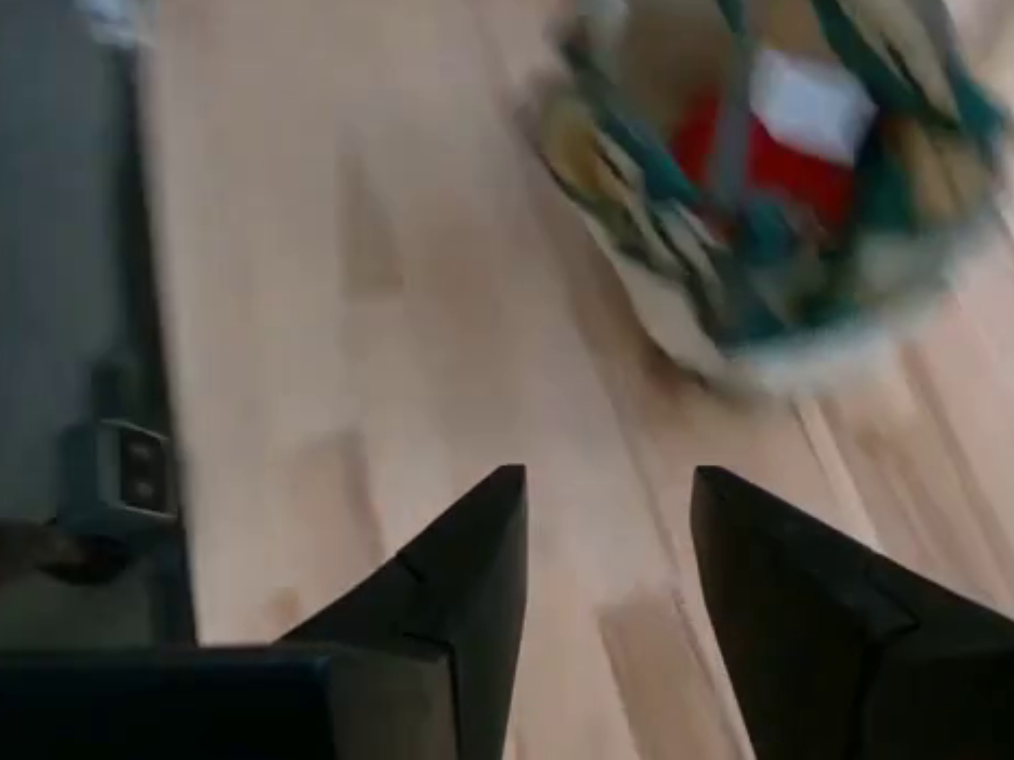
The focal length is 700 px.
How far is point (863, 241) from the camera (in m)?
0.237
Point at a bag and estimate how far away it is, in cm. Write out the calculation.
Location: (770, 306)
Edges: (562, 186), (999, 186)
Size in pixels = 999 - 562 = 437 px
True size ~ 15.3 cm
Distance = focal length * true size / size in pixels = 700 * 15.3 / 437 = 24.5 cm
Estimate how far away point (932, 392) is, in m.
0.337
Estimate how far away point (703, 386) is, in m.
0.350
